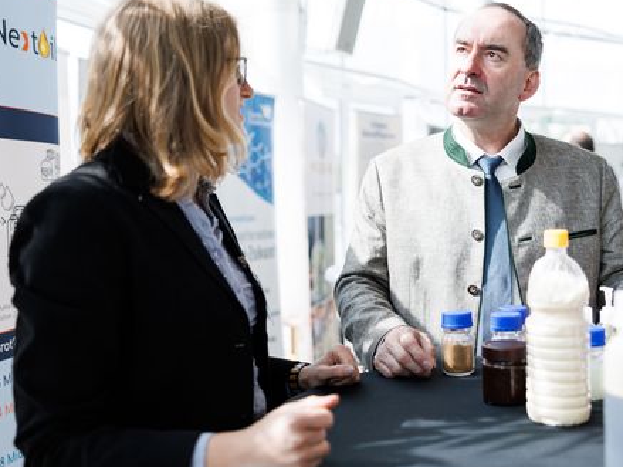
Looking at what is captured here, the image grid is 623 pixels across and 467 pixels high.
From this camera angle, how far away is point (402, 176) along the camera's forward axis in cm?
212

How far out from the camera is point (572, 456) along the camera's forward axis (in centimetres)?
108

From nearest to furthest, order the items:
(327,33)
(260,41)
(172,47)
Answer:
(172,47) < (260,41) < (327,33)

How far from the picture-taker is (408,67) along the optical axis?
9431 mm

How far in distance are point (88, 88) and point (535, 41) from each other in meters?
1.30

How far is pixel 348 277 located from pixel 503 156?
1.67ft

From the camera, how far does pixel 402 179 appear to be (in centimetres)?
211

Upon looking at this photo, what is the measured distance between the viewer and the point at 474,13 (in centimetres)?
209

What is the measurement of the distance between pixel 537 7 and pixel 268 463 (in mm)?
11971

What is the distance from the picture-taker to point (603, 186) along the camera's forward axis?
6.90 feet

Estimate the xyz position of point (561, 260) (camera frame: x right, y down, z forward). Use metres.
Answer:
(0.38, 0.04, 1.21)

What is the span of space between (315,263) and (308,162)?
674 mm

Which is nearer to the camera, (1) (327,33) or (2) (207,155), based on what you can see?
(2) (207,155)

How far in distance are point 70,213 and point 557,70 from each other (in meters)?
12.2

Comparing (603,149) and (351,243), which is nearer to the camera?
(351,243)

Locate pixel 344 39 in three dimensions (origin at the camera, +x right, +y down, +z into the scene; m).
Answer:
(0.26, -1.51, 6.31)

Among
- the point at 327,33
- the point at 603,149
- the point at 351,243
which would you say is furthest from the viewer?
the point at 603,149

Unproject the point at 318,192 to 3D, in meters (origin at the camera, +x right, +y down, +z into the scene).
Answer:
(0.05, -0.26, 5.20)

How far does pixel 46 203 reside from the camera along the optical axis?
114cm

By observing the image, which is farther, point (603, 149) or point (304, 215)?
point (603, 149)

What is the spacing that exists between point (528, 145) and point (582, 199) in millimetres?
200

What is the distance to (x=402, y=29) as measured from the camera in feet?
30.6

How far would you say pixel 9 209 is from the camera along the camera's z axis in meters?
2.33
